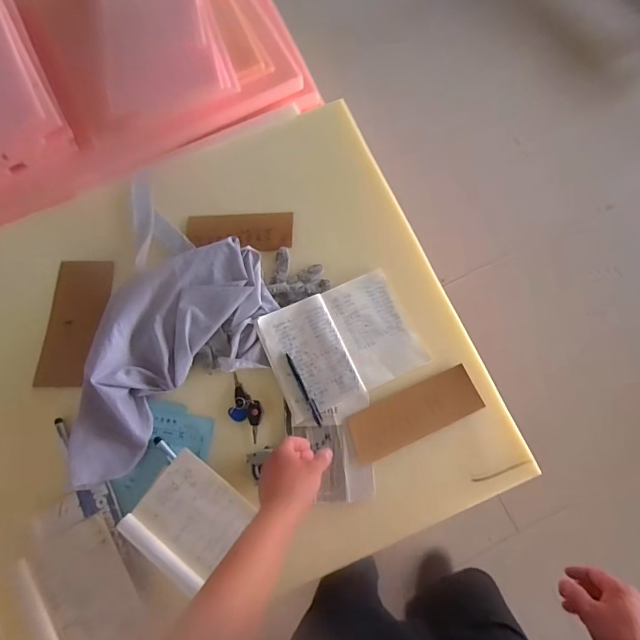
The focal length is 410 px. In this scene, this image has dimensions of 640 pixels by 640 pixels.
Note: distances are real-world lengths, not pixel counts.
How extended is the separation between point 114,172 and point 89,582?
1.00 meters

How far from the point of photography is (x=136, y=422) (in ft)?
2.29

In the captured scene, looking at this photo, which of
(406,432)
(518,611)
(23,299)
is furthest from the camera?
(518,611)

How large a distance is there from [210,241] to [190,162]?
19.1 centimetres

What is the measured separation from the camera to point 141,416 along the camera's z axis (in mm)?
709

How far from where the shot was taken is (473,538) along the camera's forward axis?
132.7 centimetres

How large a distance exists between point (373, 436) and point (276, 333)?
0.24 metres

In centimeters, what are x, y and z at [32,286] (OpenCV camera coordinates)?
(-68.2, -7.9, 98.6)

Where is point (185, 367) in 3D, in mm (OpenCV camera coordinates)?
(-233, 83, 721)

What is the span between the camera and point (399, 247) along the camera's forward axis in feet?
2.58

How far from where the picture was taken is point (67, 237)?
104.8 centimetres

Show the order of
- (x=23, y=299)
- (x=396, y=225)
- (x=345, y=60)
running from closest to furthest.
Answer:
(x=396, y=225), (x=23, y=299), (x=345, y=60)

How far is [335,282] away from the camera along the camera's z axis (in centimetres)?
77.7

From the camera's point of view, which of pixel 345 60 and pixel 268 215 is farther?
pixel 345 60

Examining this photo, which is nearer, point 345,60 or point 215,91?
point 215,91

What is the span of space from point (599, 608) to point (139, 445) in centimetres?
67.1

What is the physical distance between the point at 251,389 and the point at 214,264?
0.24 meters

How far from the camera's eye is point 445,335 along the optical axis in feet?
2.43

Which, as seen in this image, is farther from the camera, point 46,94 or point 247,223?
point 46,94

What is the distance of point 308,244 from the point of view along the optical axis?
2.600 ft

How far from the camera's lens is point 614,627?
45.5 centimetres

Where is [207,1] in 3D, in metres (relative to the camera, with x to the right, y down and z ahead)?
(-0.301, -0.851, 1.110)

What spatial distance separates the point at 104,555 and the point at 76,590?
0.06m
